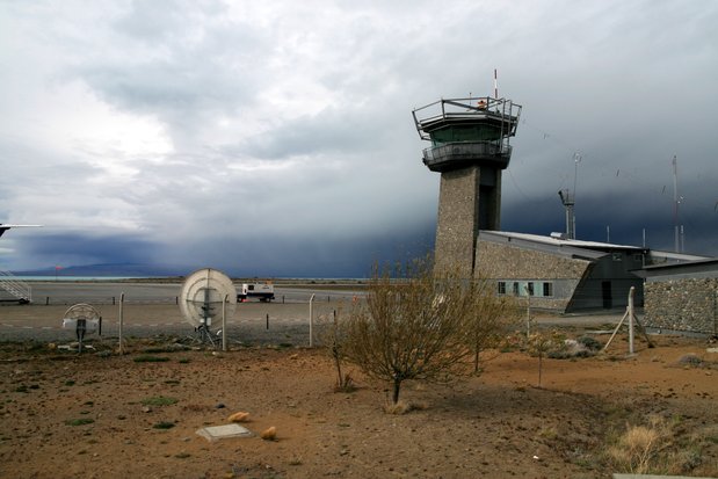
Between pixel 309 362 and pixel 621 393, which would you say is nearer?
pixel 621 393

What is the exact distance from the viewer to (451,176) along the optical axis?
4450 cm

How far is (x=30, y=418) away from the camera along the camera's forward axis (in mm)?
8523

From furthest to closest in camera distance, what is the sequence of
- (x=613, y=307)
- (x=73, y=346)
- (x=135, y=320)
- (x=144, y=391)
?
1. (x=613, y=307)
2. (x=135, y=320)
3. (x=73, y=346)
4. (x=144, y=391)

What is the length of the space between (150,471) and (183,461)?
47 cm

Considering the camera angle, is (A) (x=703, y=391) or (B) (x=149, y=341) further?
(B) (x=149, y=341)

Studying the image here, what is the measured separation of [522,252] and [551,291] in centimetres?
366

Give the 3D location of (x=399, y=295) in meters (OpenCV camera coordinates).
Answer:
(0.71, 0.97, 9.27)

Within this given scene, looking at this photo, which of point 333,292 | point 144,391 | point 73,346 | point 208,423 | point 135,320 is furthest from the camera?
point 333,292

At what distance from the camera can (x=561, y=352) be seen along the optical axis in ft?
53.5

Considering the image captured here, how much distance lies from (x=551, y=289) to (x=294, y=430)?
31.6 m

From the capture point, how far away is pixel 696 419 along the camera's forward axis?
890cm

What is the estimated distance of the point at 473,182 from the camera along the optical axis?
42469 millimetres

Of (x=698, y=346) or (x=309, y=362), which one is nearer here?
(x=309, y=362)

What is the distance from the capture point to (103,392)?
34.6ft

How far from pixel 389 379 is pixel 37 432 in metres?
5.57

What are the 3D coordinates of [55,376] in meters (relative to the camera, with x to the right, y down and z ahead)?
(-6.95, 3.13, 12.17)

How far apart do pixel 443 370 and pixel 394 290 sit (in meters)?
1.93

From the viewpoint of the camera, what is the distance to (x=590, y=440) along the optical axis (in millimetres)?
7918

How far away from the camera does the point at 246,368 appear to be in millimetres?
13766

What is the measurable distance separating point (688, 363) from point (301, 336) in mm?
13532

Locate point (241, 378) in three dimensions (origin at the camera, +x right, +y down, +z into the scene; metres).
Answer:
(-2.71, 3.22, 12.33)

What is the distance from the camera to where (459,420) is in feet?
28.3
